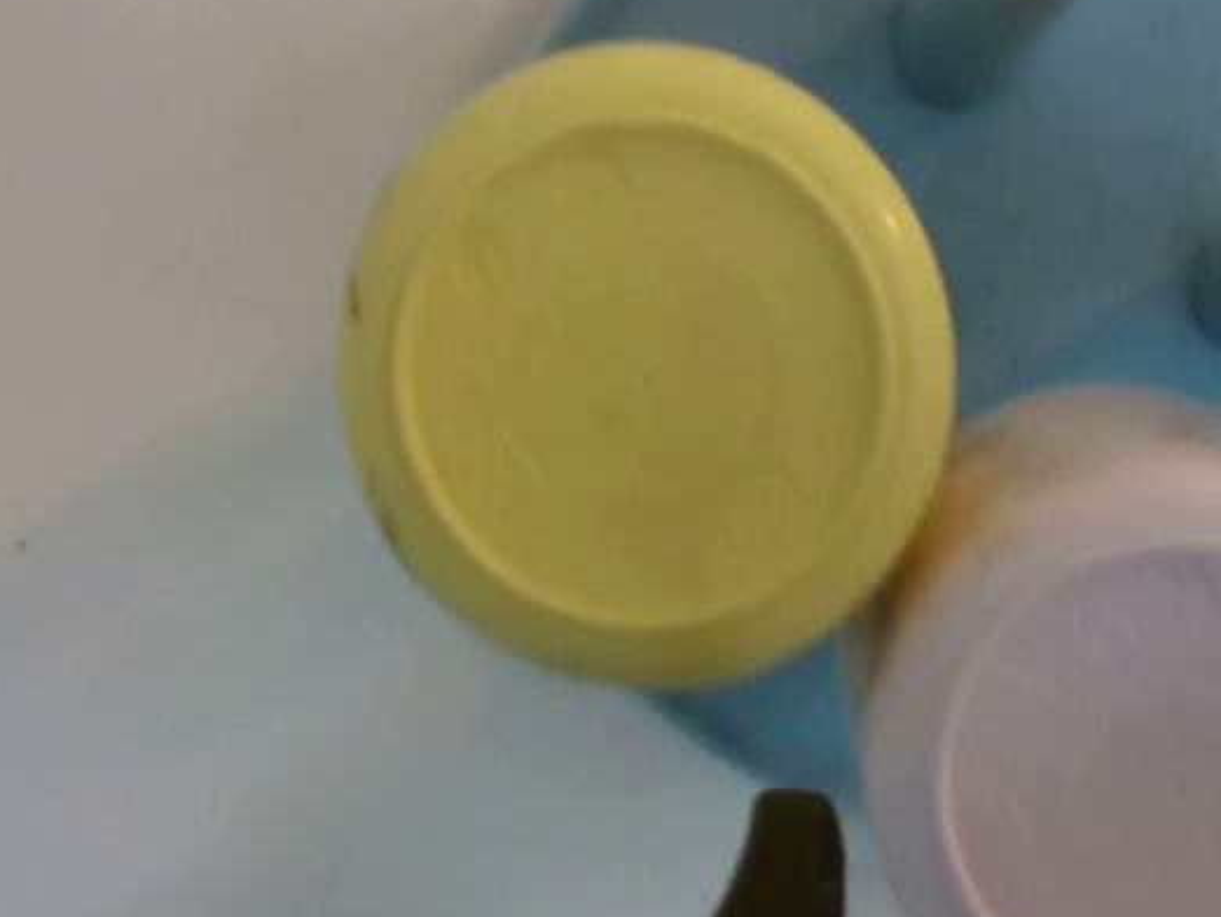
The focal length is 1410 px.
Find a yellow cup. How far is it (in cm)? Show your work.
Pixel: (651, 338)
Opposite edges: (647, 45), (647, 684)
Apparent span = 684 − 45 = 639 px
True span ≈ 5.7 cm
Distance from the camera = focal length × true span ÷ apparent span = 1410 × 5.7 ÷ 639 = 12.6 cm
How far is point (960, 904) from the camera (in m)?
0.14
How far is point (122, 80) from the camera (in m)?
0.26
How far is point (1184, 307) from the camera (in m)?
0.26
